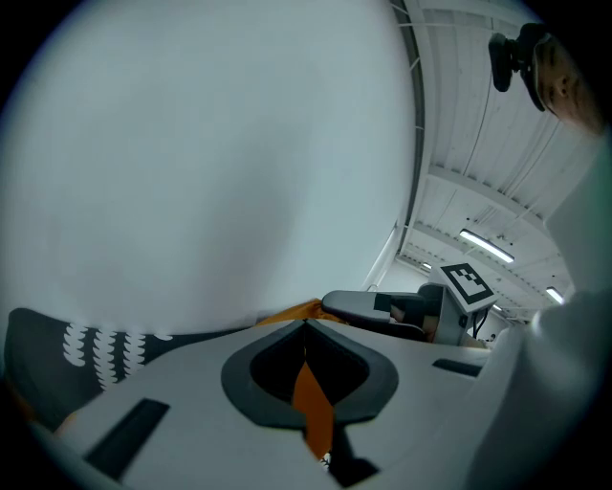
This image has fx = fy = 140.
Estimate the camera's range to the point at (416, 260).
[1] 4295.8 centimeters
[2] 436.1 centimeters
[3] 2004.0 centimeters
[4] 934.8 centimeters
[2] 436.1 centimeters
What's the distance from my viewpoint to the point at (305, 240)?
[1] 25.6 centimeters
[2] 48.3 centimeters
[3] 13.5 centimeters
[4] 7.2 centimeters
[2] 48.3 centimeters
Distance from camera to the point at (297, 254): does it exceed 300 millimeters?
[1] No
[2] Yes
[2] Yes
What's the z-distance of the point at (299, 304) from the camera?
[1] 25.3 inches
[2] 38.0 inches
[1] 25.3 inches
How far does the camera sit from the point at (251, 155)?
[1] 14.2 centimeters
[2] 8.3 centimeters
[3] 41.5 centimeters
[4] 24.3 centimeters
[4] 24.3 centimeters
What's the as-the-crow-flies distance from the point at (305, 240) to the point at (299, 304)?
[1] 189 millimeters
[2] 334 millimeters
[2] 334 millimeters
